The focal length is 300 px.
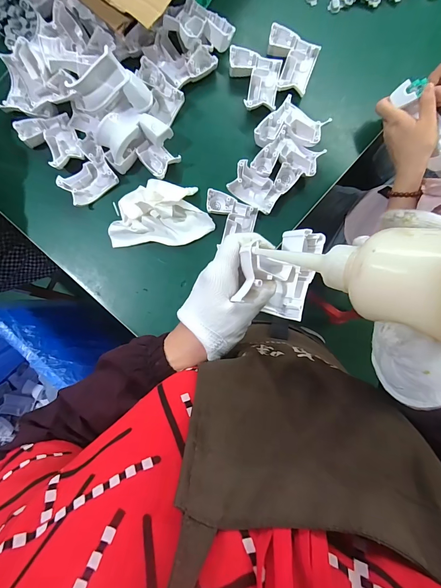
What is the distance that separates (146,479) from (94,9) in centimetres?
63.8

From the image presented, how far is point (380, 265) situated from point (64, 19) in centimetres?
64.9

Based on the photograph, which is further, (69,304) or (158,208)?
(69,304)

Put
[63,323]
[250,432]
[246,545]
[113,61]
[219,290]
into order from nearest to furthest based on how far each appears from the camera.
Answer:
[246,545]
[250,432]
[219,290]
[113,61]
[63,323]

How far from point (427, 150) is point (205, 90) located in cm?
39.6

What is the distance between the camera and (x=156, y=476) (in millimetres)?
176

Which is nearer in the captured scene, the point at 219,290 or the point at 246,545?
the point at 246,545

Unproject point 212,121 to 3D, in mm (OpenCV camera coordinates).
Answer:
(-15, -320, 552)

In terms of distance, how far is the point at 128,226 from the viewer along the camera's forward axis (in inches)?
20.97

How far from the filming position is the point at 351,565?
0.152 metres

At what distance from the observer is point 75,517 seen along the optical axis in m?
0.166

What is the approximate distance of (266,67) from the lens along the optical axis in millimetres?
523

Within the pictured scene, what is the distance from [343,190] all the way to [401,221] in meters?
0.656

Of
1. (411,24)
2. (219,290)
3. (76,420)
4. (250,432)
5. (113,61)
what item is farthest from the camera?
(411,24)

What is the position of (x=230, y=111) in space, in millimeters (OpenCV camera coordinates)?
(19, -340, 555)

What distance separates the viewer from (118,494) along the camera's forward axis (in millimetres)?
170

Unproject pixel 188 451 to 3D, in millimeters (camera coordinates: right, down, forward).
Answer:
(-18, 92, 174)

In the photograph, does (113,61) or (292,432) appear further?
(113,61)

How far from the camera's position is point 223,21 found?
0.510 m

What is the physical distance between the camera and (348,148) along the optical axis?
55.6 centimetres

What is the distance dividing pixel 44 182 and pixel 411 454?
62.5cm

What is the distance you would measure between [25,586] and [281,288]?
0.869 feet

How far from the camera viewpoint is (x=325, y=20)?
552 millimetres
